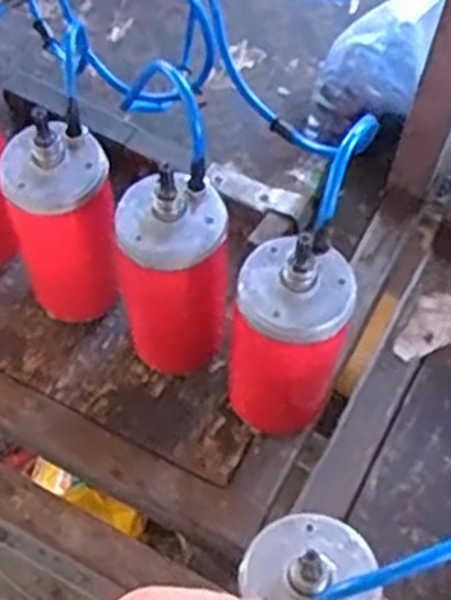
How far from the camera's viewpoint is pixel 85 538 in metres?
0.633

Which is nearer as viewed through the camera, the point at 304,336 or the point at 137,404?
the point at 304,336

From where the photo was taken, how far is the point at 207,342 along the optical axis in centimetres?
65.9

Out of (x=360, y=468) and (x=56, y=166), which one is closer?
(x=56, y=166)

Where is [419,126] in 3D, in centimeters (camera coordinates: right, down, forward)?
(15.1, -13.5, 68.7)

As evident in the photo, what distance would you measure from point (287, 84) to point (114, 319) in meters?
0.311

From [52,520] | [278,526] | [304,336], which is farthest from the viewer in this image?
[52,520]

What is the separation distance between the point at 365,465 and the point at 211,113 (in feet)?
1.191

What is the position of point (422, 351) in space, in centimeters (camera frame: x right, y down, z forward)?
(16.0, 4.3, 70.5)

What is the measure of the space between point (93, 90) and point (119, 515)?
703mm

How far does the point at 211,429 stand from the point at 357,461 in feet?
0.379

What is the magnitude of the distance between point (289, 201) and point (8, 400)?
0.966 ft

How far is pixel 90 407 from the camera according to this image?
0.675 meters

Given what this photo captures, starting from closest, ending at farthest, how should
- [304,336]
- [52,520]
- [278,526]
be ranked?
[278,526], [304,336], [52,520]

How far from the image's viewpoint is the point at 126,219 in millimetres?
564

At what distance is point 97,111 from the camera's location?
798 mm

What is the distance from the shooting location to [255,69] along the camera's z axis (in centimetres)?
86.4

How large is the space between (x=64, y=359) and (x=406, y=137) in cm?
33.2

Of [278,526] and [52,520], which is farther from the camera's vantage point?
[52,520]

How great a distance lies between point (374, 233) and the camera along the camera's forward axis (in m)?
0.765

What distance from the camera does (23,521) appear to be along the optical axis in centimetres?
62.6

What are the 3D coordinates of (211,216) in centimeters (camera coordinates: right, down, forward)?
(-1.0, -5.5, 56.8)

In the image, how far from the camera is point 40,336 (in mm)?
714
